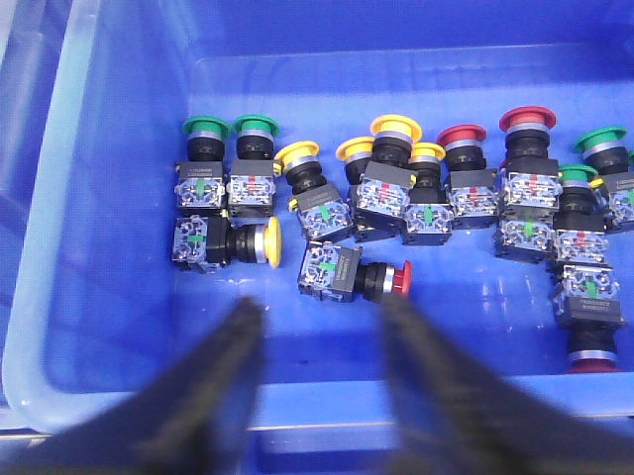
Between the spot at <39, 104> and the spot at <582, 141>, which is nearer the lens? the spot at <39, 104>
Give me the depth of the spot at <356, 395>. around 18.4 centimeters
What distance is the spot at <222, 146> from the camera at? around 38.2 centimeters
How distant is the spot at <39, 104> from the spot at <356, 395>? around 23.6 centimeters
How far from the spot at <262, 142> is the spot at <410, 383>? around 30.5 centimeters
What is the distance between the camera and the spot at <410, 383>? around 9.3 centimeters
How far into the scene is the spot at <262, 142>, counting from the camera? around 37.8 centimeters
